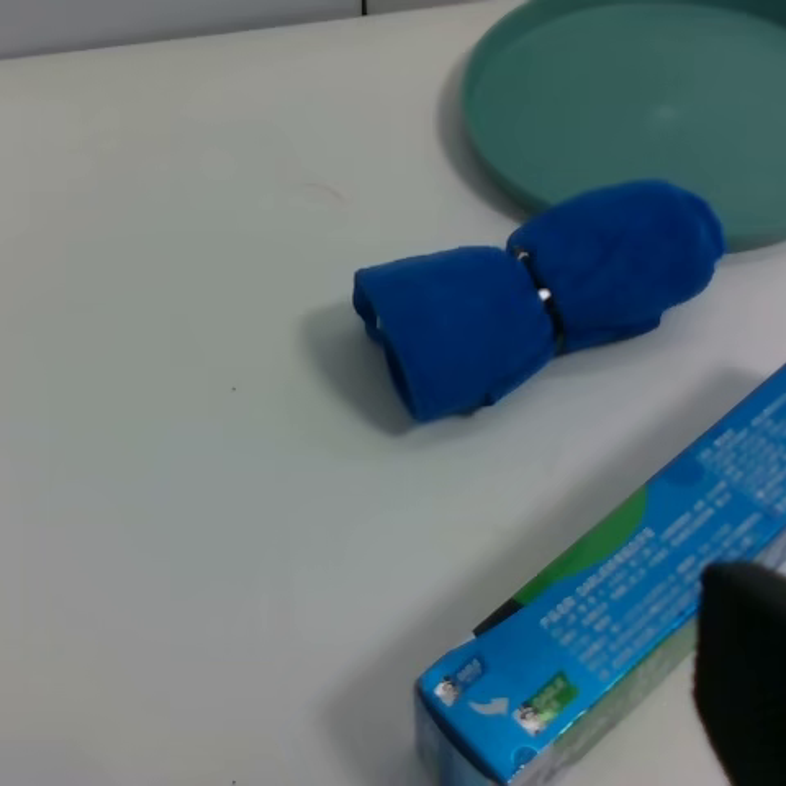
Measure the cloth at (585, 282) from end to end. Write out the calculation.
Physical size ~ 16.1 cm
Opposite edges: (385, 351), (723, 235)
Apparent size = sqrt((723 - 385)**2 + (351 - 235)**2) = 357 px
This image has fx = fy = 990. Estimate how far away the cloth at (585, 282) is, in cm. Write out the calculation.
Distance = focal length * physical size / apparent size = 990 * 16.1 / 357 = 44.6 cm
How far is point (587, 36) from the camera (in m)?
0.627
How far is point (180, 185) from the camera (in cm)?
57.6
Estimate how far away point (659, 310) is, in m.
0.447
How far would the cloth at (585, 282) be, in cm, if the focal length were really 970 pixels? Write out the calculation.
Distance = focal length * physical size / apparent size = 970 * 16.1 / 357 = 43.7 cm
